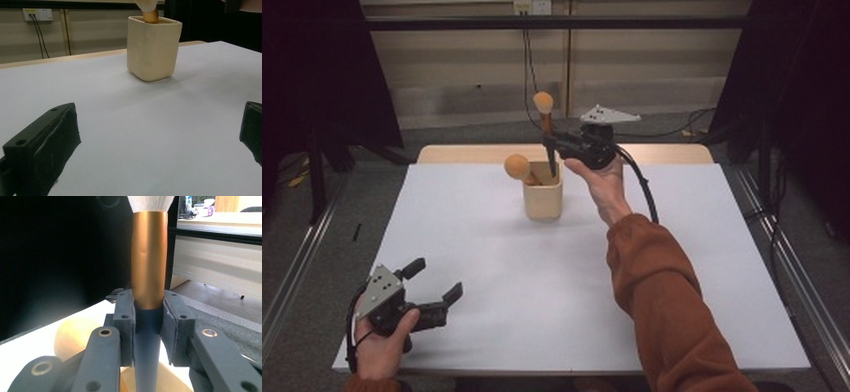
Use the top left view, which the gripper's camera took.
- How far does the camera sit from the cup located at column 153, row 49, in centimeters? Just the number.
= 30.8
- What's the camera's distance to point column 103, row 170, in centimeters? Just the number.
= 18.0
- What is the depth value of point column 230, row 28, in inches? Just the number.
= 41.9
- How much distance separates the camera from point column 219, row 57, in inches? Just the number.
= 19.9
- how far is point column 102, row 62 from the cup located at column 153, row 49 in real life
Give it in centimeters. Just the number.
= 16.3
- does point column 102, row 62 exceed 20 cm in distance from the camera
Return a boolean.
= True
